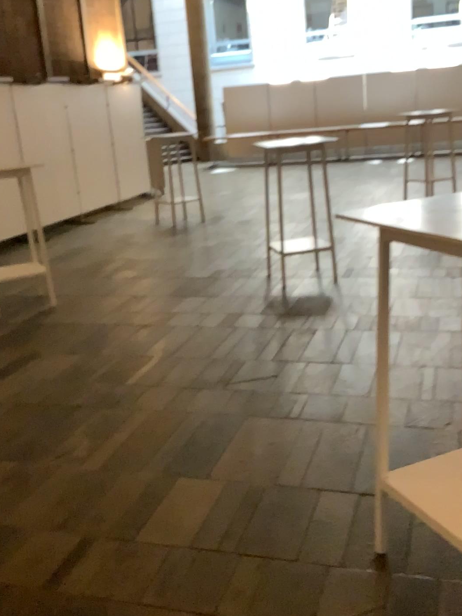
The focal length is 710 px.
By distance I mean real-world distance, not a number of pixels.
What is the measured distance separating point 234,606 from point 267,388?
170 cm

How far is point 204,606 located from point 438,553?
780 mm

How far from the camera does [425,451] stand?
3.09m

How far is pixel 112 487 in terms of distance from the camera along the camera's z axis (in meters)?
3.05

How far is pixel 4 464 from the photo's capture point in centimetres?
332

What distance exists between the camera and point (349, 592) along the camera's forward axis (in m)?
2.29

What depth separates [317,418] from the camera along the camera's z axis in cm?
352

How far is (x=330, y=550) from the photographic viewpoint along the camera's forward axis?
2.51 meters

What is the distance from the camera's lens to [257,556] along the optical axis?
250 centimetres

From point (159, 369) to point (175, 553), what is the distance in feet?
5.99

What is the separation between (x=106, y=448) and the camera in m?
3.39

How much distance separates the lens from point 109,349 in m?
4.68

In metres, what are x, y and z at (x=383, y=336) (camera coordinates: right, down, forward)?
(0.59, 0.11, 2.79)

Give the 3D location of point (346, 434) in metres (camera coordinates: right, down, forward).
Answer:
(0.53, 0.58, 3.33)

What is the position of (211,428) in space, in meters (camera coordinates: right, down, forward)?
(-0.09, 0.58, 3.49)
